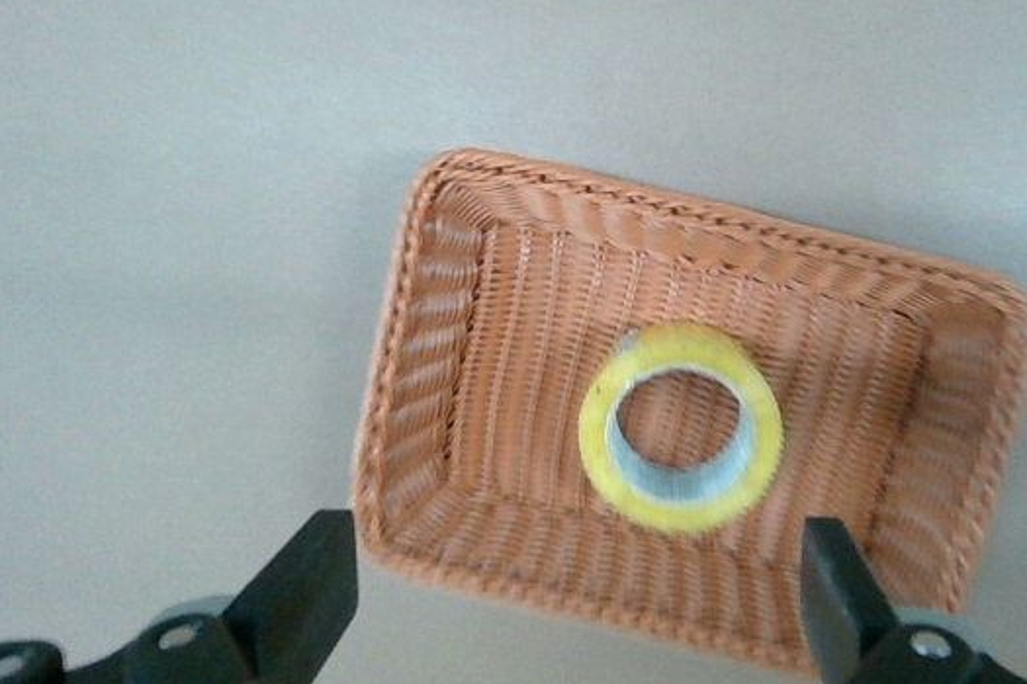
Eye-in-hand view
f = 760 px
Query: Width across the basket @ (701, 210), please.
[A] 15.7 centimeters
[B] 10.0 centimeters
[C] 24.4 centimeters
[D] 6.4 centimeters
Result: C
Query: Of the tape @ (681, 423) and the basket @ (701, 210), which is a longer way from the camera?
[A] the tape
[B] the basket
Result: A
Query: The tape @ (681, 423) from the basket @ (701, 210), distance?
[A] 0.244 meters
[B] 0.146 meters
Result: B
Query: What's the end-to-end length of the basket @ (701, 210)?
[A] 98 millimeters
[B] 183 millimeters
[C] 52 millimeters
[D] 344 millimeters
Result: D
